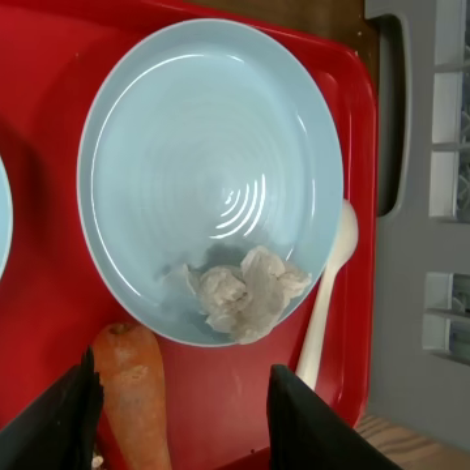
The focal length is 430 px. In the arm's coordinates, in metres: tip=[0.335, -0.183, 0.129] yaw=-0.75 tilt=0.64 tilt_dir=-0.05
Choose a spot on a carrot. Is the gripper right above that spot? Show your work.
Carrot: at (125, 347)
Spot straight below the gripper: (46, 287)
Gap right in the image ≈ 0.031 m
Gap up in the image ≈ -0.027 m
Image right, in the arm's axes = (cos(yaw), sin(yaw)) = (cos(-0.75), sin(-0.75)) = (0.732, -0.682)
Image up, in the arm's axes = (-sin(yaw), cos(yaw)) = (0.682, 0.732)
Move = gap right · image right + gap up · image up = 0.031 · (0.732, -0.682) + (-0.027) · (0.682, 0.732) = (0.004, -0.041) m
New position = tip + move = (0.335, -0.183) + (0.004, -0.041) = (0.339, -0.224) m
Length of the move = √(0.004² + (-0.041)²) = 0.041 m
Lined up (within 0.02 m)? 0.041 ≥ 0.02, so no
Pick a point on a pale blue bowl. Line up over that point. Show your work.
Pale blue bowl: at (210, 157)
Spot straight below the gripper: (46, 287)
Gap right in the image ≈ 0.097 m
Gap up in the image ≈ 0.072 m
Image right, in the arm's axes = (cos(yaw), sin(yaw)) = (cos(-0.75), sin(-0.75)) = (0.732, -0.682)
Image up, in the arm's axes = (-sin(yaw), cos(yaw)) = (0.682, 0.732)
Move = gap right · image right + gap up · image up = 0.097 · (0.732, -0.682) + 0.072 · (0.682, 0.732) = (0.120, -0.013) m
New position = tip + move = (0.335, -0.183) + (0.120, -0.013) = (0.455, -0.196) m
Length of the move = √(0.120² + (-0.013)²) = 0.121 m
Lined up already (within 0.02 m)? 0.121 ≥ 0.02, so no
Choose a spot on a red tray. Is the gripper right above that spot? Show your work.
Red tray: at (24, 54)
Spot straight below the gripper: (46, 287)
Gap right in the image ≈ -0.010 m
Gap up in the image ≈ 0.115 m
Image right, in the arm's axes = (cos(yaw), sin(yaw)) = (cos(-0.75), sin(-0.75)) = (0.732, -0.682)
Image up, in the arm's axes = (-sin(yaw), cos(yaw)) = (0.682, 0.732)
Move = gap right · image right + gap up · image up = -0.010 · (0.732, -0.682) + 0.115 · (0.682, 0.732) = (0.071, 0.091) m
New position = tip + move = (0.335, -0.183) + (0.071, 0.091) = (0.406, -0.092) m
Length of the move = √(0.071² + 0.091²) = 0.115 m
Lined up (within 0.02 m)? 0.115 ≥ 0.02, so no
